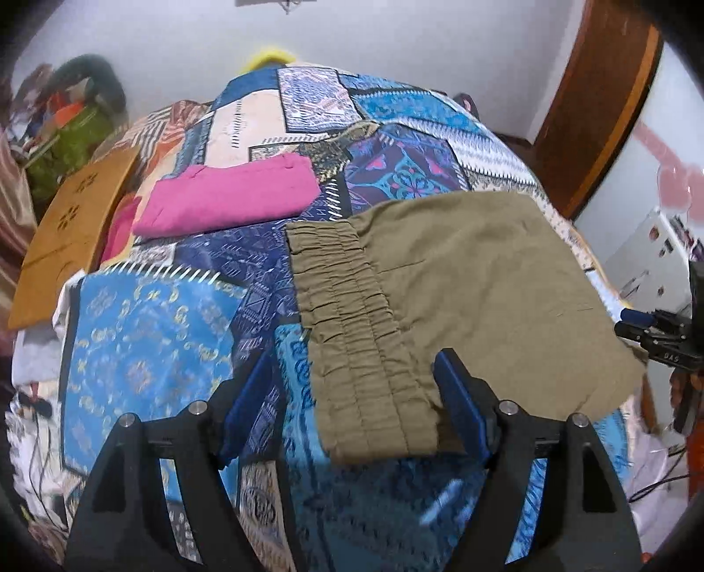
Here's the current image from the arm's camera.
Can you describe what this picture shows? A khaki garment with a gathered band and a folded pink cloth lie on a colourful patchwork bedspread, with black and blue gripper fingers in the foreground.
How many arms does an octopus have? An octopus has eight arms.
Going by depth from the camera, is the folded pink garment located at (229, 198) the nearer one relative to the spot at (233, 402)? No.
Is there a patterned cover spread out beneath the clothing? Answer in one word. Yes
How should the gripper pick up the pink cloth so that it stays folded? Grip all the layers together
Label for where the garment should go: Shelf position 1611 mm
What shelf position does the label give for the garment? The label gives a shelf position of 1611 mm.
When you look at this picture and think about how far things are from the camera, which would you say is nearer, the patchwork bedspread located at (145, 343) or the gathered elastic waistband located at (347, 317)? The gathered elastic waistband.
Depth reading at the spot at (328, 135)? Approximately 48.4 cm.
